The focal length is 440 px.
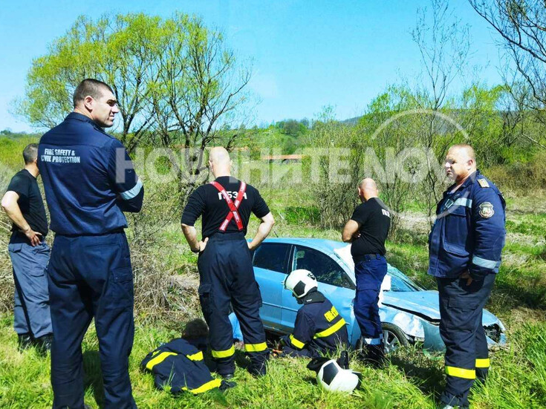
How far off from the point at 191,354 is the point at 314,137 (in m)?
16.1

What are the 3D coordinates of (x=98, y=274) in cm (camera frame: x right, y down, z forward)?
(-107, 43, 272)

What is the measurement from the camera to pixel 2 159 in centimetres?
2000

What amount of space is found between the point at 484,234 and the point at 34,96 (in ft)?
78.1

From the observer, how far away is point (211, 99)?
65.7ft

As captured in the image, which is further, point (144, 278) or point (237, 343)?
point (144, 278)

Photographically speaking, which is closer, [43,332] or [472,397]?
[472,397]

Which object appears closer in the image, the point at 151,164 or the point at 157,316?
the point at 157,316

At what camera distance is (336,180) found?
18471mm

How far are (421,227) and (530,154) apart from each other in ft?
61.5

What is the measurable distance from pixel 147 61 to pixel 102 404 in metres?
19.6

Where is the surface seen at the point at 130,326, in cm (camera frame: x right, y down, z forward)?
(-93, 80, 289)

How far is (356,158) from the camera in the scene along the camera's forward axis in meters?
17.6

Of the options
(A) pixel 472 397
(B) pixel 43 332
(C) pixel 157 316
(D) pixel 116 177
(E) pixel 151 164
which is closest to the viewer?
(D) pixel 116 177

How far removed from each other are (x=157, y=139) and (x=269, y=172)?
556 centimetres

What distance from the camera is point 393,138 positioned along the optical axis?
1598cm

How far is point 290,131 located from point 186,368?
821 inches

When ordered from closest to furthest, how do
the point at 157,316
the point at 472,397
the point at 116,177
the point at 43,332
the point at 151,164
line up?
the point at 116,177
the point at 472,397
the point at 43,332
the point at 157,316
the point at 151,164

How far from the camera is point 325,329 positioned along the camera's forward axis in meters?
4.14

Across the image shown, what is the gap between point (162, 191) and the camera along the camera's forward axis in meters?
6.51

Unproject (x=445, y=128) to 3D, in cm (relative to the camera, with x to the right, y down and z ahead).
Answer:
(491, -216, 1260)

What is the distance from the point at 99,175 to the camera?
2.74 meters

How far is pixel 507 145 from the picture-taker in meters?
31.8
